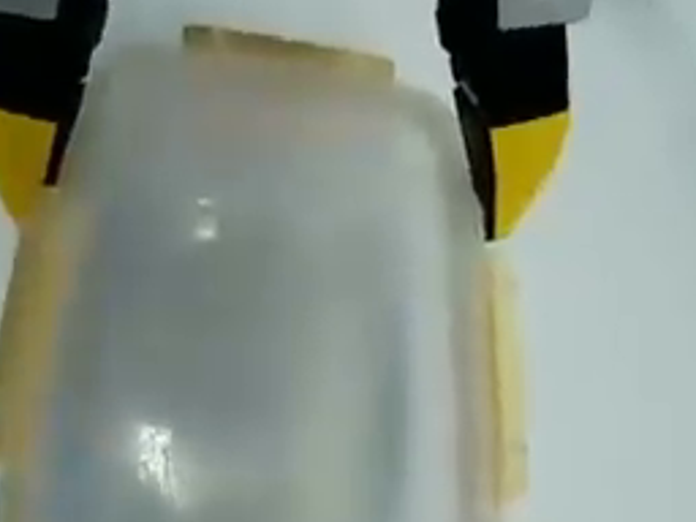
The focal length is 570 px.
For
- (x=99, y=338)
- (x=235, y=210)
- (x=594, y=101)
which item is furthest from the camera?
(x=594, y=101)

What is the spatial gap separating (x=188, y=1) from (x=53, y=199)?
0.187 meters

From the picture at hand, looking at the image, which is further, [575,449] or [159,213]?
[575,449]

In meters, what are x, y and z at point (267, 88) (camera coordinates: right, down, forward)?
(-0.025, -0.058, 0.186)

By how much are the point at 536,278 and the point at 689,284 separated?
0.389 ft

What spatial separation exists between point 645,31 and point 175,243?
17.67 inches

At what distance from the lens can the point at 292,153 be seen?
184 millimetres

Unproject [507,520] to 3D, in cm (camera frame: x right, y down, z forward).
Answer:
(6.3, 9.2, 19.3)

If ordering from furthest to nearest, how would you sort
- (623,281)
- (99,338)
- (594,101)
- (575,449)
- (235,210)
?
(594,101) > (623,281) > (575,449) > (235,210) > (99,338)

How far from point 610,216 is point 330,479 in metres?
0.215

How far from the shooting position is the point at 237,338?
15.7cm

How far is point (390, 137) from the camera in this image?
196mm

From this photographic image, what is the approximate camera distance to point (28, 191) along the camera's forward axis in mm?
115

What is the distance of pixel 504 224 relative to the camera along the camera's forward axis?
144 millimetres

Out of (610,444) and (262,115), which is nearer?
(262,115)

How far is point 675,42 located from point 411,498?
19.18 inches

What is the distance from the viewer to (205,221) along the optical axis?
0.551 feet

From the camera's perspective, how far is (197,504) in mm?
134

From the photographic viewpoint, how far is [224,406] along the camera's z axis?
0.485ft

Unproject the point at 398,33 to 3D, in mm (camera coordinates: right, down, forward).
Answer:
(31, -122, 294)

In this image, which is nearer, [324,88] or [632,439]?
[324,88]

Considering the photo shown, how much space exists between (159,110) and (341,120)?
60mm

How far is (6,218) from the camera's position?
18.5cm
